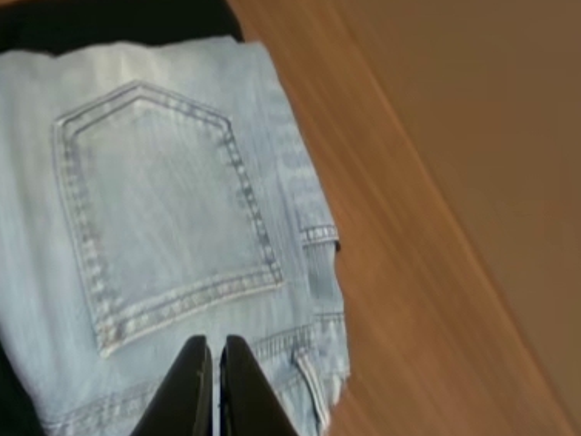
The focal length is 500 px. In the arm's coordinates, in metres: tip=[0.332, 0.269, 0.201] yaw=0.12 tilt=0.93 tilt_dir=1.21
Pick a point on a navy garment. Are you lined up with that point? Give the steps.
Navy garment: pixel (156, 13)
Where the gripper would land if lowered vertically: (41, 356)
Gap right in the picture ≈ 0.066 m
Gap up in the picture ≈ 0.237 m
Picture right, in the arm's axes = (cos(yaw), sin(yaw)) = (cos(0.12), sin(0.12)) = (0.993, 0.120)
Picture up, in the arm's axes = (-sin(yaw), cos(yaw)) = (-0.120, 0.993)
Move = gap right * picture right + gap up * picture up = 0.066 * (0.993, 0.120) + 0.237 * (-0.120, 0.993) = (0.037, 0.243) m
Goal = tip + move = (0.332, 0.269) + (0.037, 0.243) = (0.369, 0.512) m
Length of the move = sqrt(0.037^2 + 0.243^2) = 0.246 m
Lined up (within 0.02 m)? 0.246 >= 0.02, so no
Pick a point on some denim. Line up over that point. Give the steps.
Denim: pixel (102, 190)
Where the gripper would land if lowered vertically: (41, 356)
Gap right in the picture ≈ 0.024 m
Gap up in the picture ≈ 0.081 m
Picture right, in the arm's axes = (cos(yaw), sin(yaw)) = (cos(0.12), sin(0.12)) = (0.993, 0.120)
Picture up, in the arm's axes = (-sin(yaw), cos(yaw)) = (-0.120, 0.993)
Move = gap right * picture right + gap up * picture up = 0.024 * (0.993, 0.120) + 0.081 * (-0.120, 0.993) = (0.014, 0.083) m
Goal = tip + move = (0.332, 0.269) + (0.014, 0.083) = (0.346, 0.352) m
Length of the move = sqrt(0.014^2 + 0.083^2) = 0.084 m
Lined up before the move (within 0.02 m)? 0.084 >= 0.02, so no
